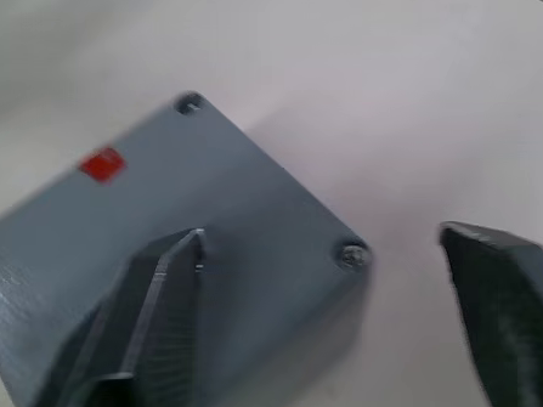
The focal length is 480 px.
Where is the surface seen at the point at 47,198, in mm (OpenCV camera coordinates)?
(-54, -1, 117)

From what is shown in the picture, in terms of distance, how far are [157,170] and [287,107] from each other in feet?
0.276

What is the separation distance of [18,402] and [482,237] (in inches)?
3.73

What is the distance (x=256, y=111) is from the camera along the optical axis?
0.628 feet

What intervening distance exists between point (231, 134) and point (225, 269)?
1.53 inches

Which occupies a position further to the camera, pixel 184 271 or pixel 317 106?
pixel 317 106

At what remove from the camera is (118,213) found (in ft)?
0.373

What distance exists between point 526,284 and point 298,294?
0.041 meters

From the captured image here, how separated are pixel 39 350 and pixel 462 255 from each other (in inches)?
3.52

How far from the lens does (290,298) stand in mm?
92

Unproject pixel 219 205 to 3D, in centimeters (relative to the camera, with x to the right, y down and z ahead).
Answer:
(-1.2, 0.1, 10.9)

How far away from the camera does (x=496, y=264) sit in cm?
8.1

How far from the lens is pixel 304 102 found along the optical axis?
7.44 inches

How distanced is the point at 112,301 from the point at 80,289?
3.0 centimetres

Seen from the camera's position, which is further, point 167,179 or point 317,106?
point 317,106

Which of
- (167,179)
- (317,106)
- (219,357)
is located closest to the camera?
(219,357)

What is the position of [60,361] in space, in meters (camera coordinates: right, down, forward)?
(-0.029, 0.022, 0.065)

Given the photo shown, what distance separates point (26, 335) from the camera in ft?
0.318

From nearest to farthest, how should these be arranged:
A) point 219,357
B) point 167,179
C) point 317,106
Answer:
point 219,357
point 167,179
point 317,106

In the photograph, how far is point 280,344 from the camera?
0.291 ft

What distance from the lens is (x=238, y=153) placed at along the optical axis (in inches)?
4.61

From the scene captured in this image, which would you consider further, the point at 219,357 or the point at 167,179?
the point at 167,179

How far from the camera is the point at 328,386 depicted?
0.121 m
